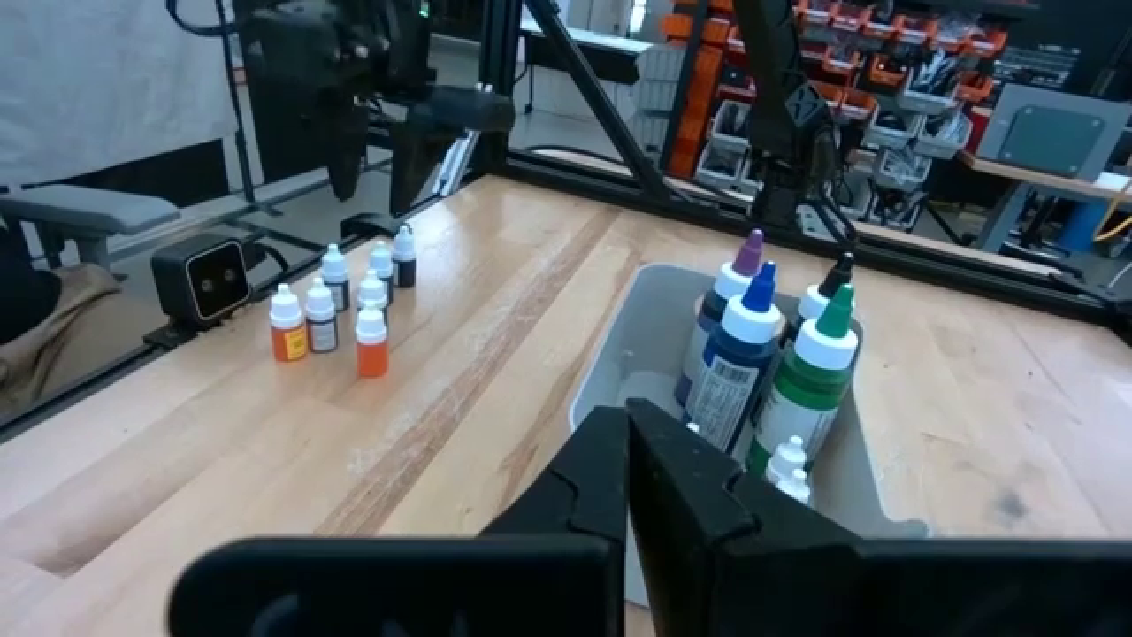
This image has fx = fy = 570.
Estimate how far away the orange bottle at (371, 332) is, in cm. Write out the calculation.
Real span: about 4.6 cm
Opposite edges: (369, 301), (374, 375)
Span in the image = sqrt((374 - 369)^2 + (375 - 301)^2) = 74 px
Distance = focal length * real span / span in the image = 570 * 4.6 / 74 = 35.4 cm
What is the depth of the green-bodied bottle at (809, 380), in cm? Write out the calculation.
Real span: about 8.8 cm
Opposite edges: (782, 442), (852, 287)
Span in the image = sqrt((852 - 782)^2 + (442 - 287)^2) = 170 px
Distance = focal length * real span / span in the image = 570 * 8.8 / 170 = 29.5 cm
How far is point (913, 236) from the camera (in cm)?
74.7
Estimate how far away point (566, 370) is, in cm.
39.2
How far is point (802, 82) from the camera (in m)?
0.579
